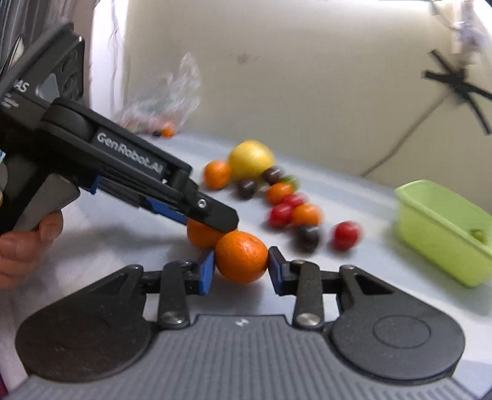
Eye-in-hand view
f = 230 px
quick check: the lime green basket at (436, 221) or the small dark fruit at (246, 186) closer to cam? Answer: The lime green basket is the nearer one.
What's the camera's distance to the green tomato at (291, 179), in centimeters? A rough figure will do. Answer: 30 cm from the camera.
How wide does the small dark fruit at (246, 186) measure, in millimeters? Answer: Around 24 mm, I'd say.
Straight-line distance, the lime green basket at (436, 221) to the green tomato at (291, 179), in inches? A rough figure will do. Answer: I get 8 in.
